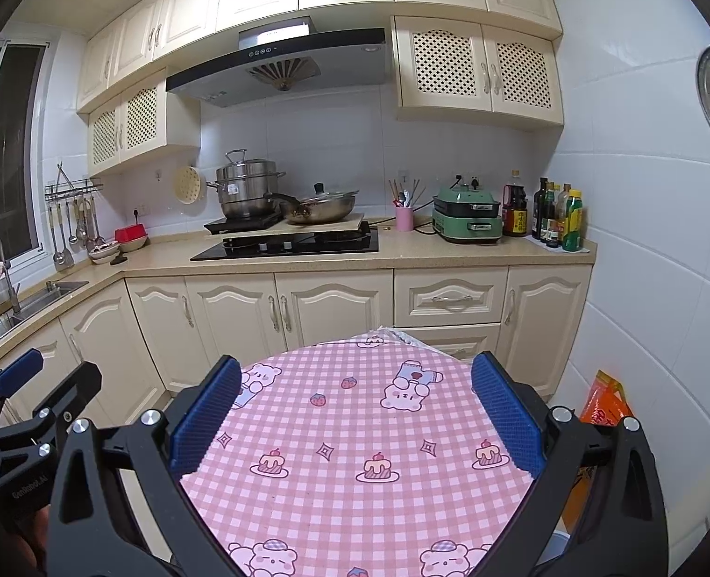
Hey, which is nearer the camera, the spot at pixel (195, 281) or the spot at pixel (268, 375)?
the spot at pixel (268, 375)
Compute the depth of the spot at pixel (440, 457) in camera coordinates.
13.2 inches
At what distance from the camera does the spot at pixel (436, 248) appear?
39.0 inches
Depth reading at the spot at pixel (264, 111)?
49.6 inches
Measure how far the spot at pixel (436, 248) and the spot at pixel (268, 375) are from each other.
28.4 inches
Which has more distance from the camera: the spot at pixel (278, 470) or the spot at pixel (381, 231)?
the spot at pixel (381, 231)
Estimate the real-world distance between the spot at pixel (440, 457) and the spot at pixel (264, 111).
62.8 inches
